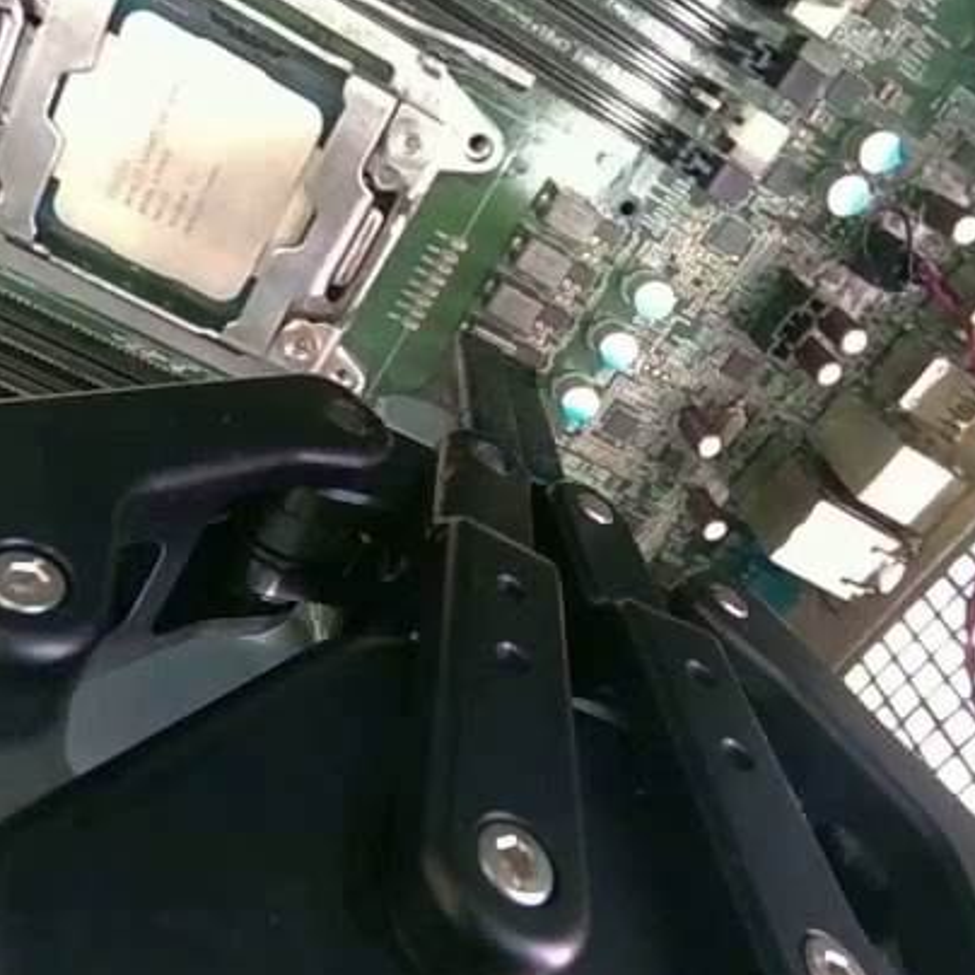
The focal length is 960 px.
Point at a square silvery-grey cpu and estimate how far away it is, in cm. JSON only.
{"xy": [179, 153], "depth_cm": 17.7}
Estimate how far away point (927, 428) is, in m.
0.199
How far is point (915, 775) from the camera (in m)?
0.098
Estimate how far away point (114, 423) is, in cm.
9.1
